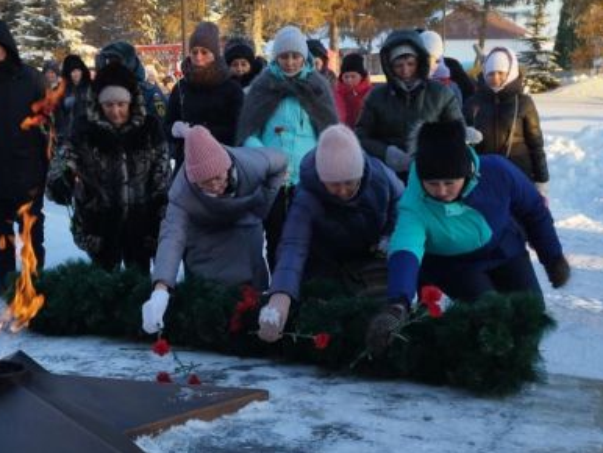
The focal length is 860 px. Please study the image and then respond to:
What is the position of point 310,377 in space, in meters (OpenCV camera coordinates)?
(0.04, 0.65, 3.73)

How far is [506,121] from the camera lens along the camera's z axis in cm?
566

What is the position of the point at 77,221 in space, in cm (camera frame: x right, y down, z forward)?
(-129, -3, 485)

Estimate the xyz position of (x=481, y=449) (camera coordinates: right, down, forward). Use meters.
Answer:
(0.60, 0.75, 2.94)

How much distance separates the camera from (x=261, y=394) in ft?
10.9

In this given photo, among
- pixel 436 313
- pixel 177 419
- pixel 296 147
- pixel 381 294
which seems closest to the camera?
pixel 177 419

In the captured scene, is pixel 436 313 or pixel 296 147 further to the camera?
pixel 296 147

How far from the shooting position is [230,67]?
19.6 feet

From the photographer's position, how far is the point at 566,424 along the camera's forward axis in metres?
3.22

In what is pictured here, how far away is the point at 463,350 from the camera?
3.50m

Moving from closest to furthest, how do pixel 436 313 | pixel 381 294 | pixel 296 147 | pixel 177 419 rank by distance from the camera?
pixel 177 419
pixel 436 313
pixel 381 294
pixel 296 147

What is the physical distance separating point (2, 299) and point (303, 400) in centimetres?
263

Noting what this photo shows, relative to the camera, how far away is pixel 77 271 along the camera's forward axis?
178 inches

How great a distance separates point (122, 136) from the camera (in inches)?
180

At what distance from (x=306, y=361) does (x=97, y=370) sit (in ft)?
3.12

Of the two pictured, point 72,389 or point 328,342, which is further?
point 328,342

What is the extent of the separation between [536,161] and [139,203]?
2605mm

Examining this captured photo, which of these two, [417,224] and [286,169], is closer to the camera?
[417,224]

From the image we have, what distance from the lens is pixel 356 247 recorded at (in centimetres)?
423

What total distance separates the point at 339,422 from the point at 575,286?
11.7 ft

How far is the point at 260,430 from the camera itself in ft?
9.90

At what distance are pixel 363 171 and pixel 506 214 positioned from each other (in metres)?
0.65

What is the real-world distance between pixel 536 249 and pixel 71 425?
7.57 feet
